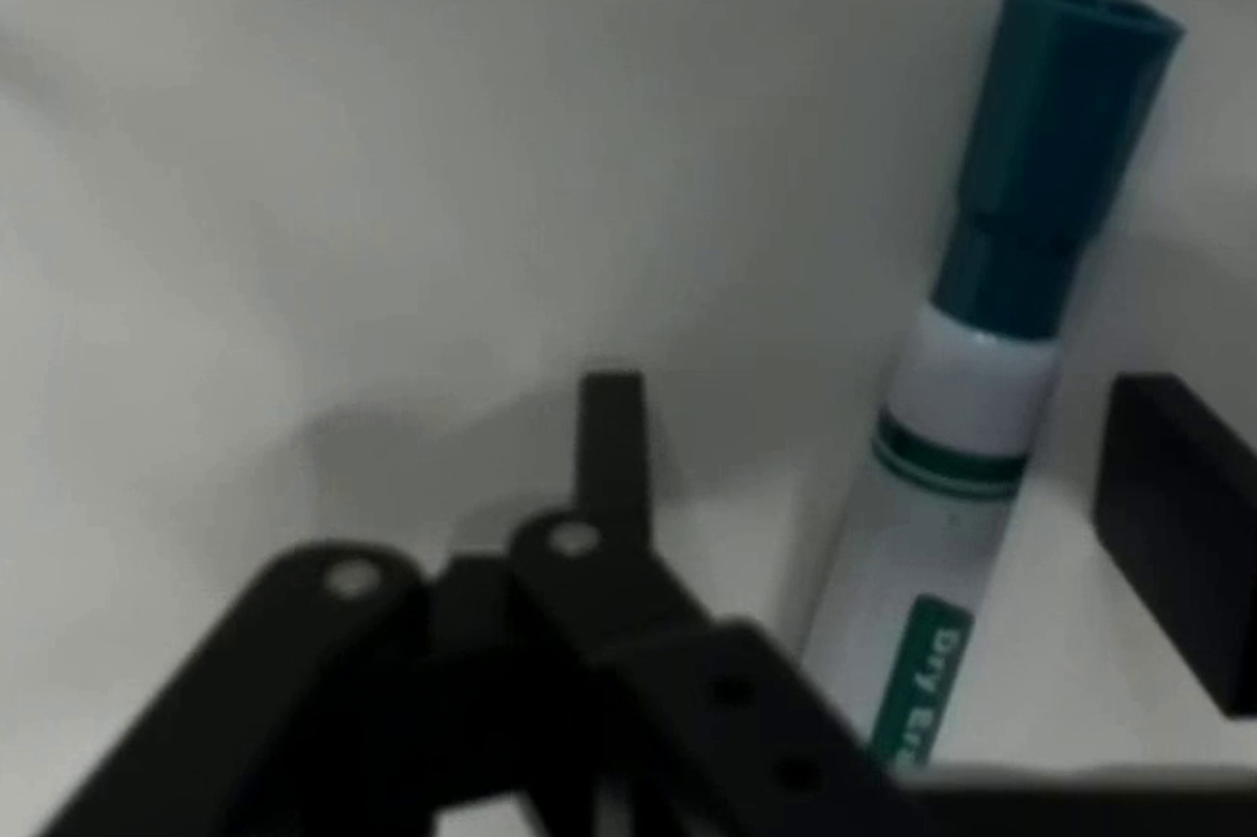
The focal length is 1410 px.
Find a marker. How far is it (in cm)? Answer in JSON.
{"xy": [1086, 43], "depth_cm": 13.9}
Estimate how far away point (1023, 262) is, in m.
0.149
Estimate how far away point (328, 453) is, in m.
0.175
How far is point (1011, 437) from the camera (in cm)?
15.7
